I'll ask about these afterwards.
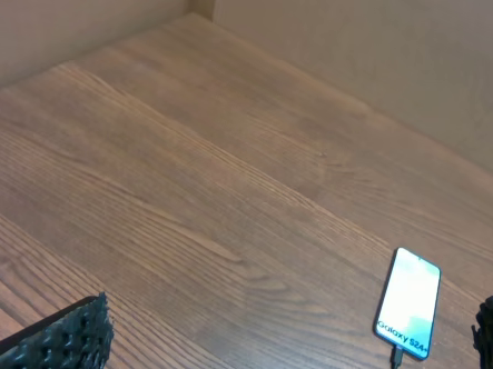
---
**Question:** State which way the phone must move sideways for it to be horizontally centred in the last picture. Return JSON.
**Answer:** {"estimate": "left"}

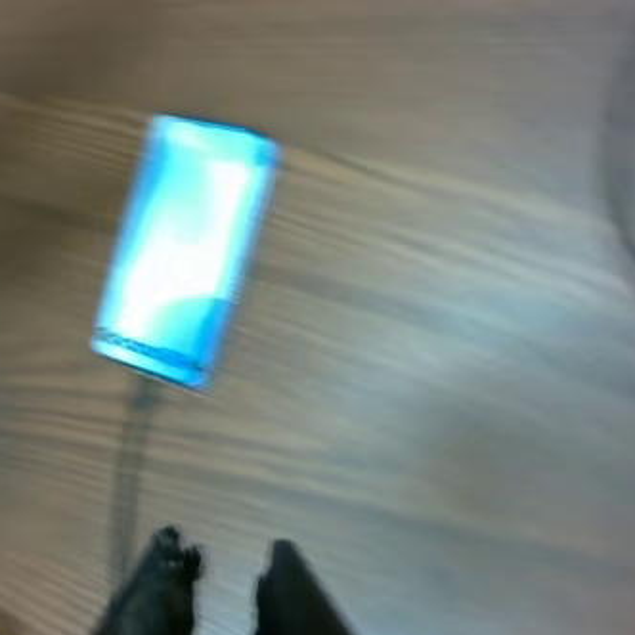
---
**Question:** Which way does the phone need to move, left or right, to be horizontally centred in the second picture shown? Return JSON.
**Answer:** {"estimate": "right"}

